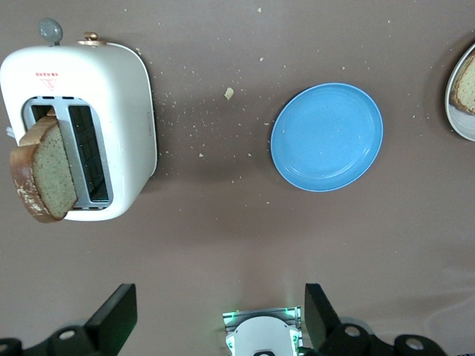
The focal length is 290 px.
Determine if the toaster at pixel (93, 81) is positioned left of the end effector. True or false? true
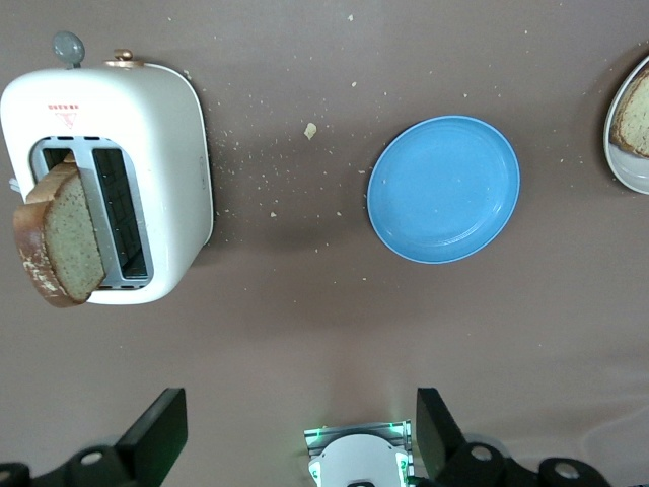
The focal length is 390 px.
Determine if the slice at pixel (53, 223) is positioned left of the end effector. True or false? true
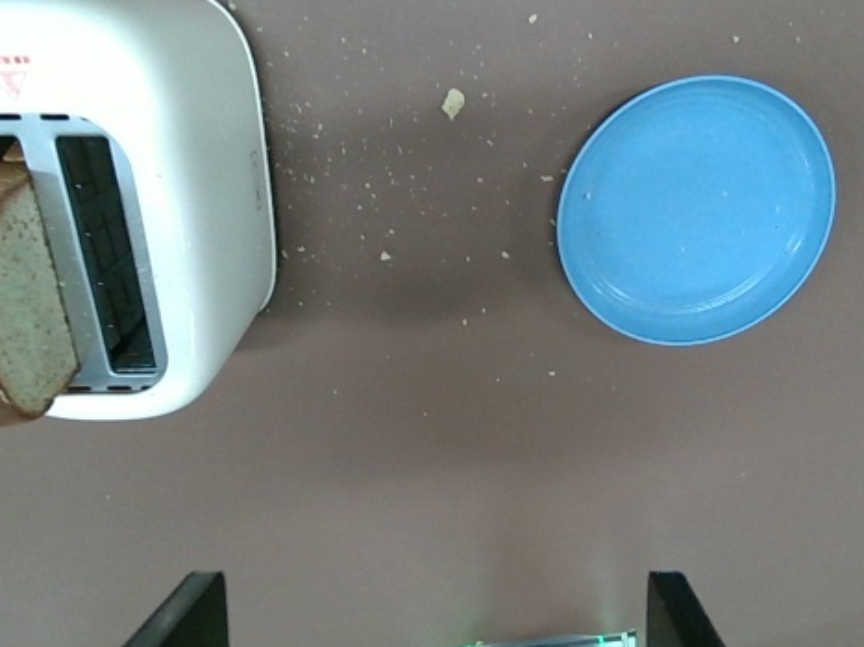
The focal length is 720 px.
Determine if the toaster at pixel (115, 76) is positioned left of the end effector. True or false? true
